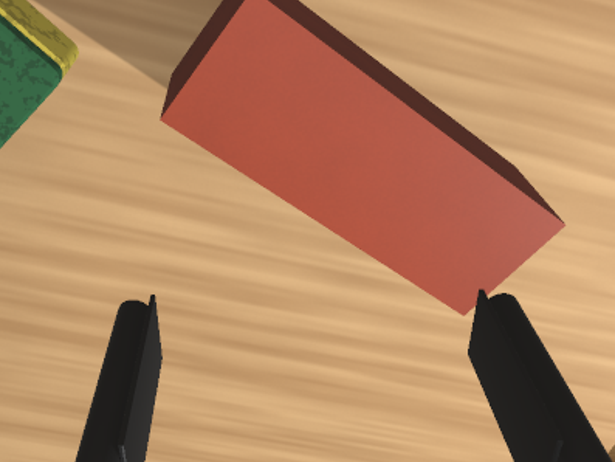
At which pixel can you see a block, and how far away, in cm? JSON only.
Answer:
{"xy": [353, 146], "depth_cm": 15.8}

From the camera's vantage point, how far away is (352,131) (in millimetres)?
156

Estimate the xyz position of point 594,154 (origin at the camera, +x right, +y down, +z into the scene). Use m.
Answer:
(0.087, -0.024, 0.207)

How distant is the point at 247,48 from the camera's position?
0.143 meters

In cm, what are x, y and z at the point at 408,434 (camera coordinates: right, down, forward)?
(3.9, 8.0, 26.6)

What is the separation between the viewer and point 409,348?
0.242 meters

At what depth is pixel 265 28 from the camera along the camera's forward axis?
0.463 ft

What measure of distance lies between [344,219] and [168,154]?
0.196ft

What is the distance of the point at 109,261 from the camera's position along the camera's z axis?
8.25 inches

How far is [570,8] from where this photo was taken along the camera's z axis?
0.182m

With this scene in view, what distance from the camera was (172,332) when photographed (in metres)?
0.228

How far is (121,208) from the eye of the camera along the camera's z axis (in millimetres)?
200
